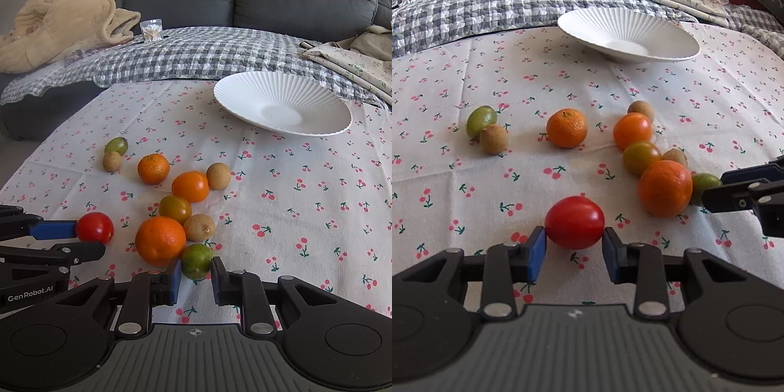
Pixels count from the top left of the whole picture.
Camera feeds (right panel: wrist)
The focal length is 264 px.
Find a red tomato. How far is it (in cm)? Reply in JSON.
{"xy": [575, 222], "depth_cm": 13.9}
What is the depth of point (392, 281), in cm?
6.2
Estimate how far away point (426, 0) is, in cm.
42.9
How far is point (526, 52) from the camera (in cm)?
35.9
